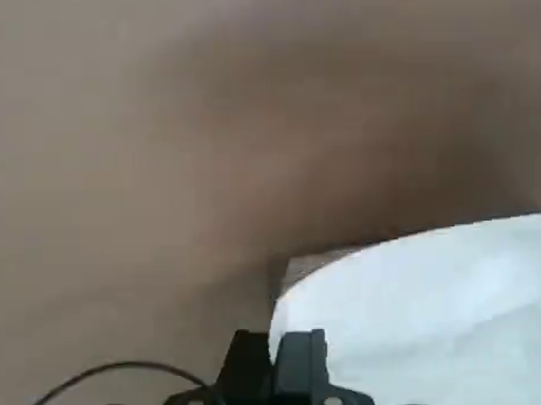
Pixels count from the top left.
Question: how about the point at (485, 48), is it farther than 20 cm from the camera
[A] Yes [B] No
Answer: [B] No

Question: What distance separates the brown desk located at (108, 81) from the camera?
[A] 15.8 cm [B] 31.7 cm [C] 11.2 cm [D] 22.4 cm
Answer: [A] 15.8 cm

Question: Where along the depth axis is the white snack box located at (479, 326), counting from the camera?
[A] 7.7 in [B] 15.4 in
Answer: [A] 7.7 in

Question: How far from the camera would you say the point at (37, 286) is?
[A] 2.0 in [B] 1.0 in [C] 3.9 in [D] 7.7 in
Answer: [D] 7.7 in

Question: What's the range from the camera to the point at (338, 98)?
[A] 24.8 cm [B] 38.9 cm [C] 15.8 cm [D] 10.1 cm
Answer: [C] 15.8 cm

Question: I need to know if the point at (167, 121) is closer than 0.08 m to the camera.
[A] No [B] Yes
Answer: [A] No

